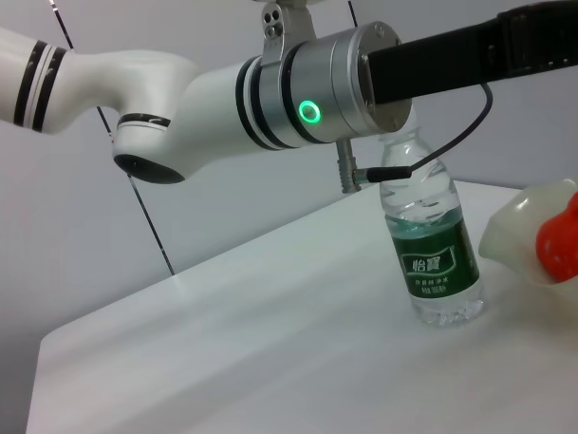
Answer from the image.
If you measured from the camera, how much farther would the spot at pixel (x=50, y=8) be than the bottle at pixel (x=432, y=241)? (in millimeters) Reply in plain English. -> How much farther the spot at pixel (x=50, y=8) is than the bottle at pixel (x=432, y=241) from the camera: 313 mm.
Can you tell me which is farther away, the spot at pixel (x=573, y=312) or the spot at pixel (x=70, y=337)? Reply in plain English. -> Measured from the camera, the farther of the spot at pixel (x=573, y=312) and the spot at pixel (x=70, y=337) is the spot at pixel (x=70, y=337).
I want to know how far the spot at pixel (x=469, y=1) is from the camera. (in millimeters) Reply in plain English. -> The image puts the spot at pixel (x=469, y=1) at a depth of 651 mm.
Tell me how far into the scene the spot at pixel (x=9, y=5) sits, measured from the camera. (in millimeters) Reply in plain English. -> The depth of the spot at pixel (x=9, y=5) is 737 mm.
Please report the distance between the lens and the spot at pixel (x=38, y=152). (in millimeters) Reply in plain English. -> The distance from the camera to the spot at pixel (x=38, y=152) is 779 mm.
